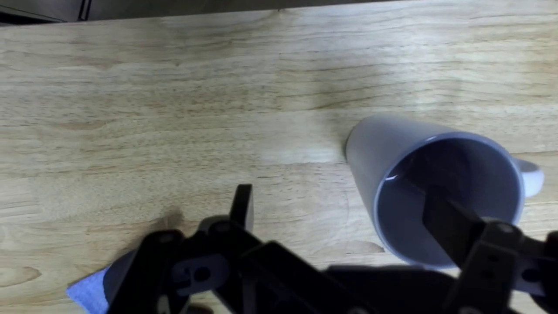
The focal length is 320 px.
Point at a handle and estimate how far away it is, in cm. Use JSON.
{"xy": [533, 180], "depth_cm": 20.1}
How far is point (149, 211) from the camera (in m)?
0.326
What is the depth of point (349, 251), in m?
0.334
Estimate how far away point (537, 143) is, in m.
0.298
